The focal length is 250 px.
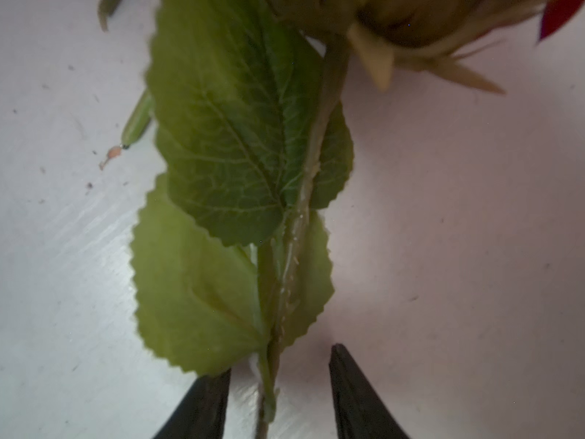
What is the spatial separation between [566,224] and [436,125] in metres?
0.07

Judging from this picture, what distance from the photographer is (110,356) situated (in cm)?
9.2

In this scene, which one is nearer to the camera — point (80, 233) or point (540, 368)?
point (80, 233)

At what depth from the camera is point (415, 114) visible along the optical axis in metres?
0.10

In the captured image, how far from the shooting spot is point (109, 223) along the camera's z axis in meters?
0.09

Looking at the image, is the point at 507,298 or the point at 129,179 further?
the point at 507,298

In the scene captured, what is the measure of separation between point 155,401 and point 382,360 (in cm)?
9.4

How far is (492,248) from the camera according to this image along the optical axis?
0.345 ft

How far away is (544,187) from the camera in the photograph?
0.346ft

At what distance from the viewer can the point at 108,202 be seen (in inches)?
3.44

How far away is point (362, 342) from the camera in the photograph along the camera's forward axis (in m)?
0.10

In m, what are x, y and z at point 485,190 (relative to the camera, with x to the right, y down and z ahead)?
(0.077, -0.011, 0.103)

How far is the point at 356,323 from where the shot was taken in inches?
4.02

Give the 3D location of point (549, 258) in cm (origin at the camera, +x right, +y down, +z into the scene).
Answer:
(10.7, 1.5, 10.8)

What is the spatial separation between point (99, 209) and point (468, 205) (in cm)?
14.3

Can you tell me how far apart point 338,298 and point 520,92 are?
4.12 inches
